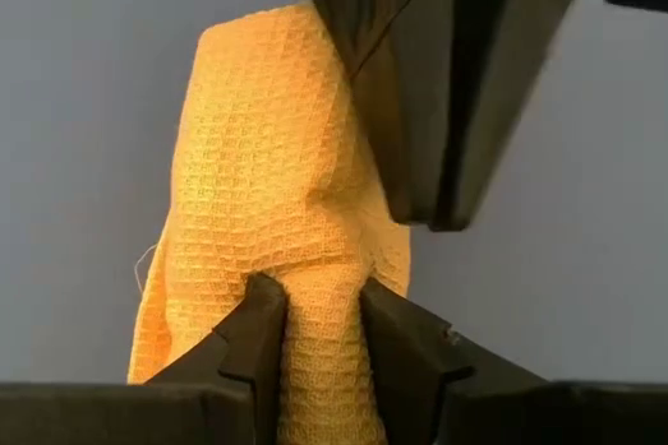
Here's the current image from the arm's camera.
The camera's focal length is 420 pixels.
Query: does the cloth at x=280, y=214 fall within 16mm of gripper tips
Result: No.
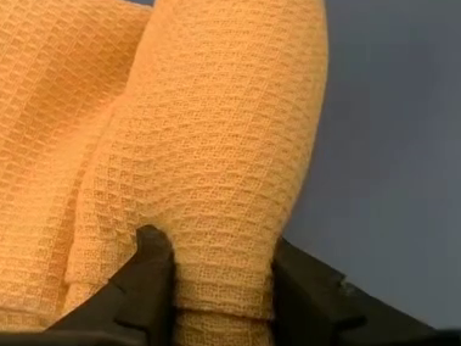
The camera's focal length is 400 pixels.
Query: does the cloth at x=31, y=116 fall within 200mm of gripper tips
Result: Yes.
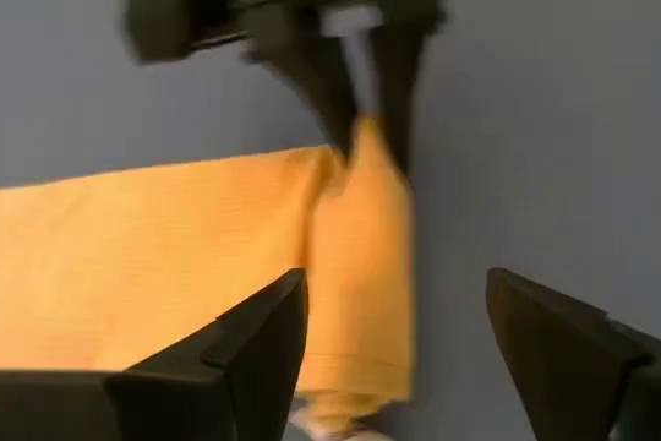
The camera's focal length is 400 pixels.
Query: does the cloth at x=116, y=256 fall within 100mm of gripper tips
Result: No.
